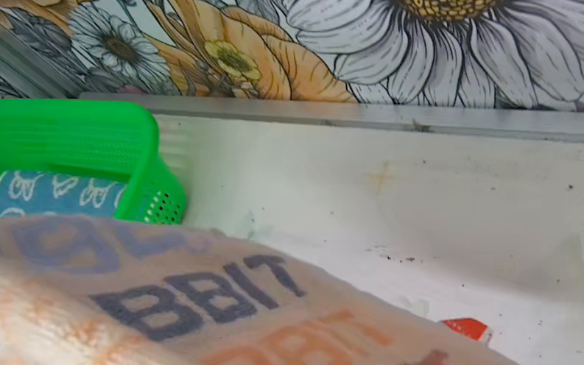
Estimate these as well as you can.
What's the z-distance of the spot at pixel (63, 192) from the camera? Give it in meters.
About 0.647 m from the camera.
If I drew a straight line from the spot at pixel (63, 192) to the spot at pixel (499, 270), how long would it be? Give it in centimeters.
Straight line: 50.7 cm.
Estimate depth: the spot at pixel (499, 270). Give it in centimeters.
I'd estimate 38.0 cm.
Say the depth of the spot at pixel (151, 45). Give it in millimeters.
Roughly 660 mm.
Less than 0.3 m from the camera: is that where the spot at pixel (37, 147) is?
no
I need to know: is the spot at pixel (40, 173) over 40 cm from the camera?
yes
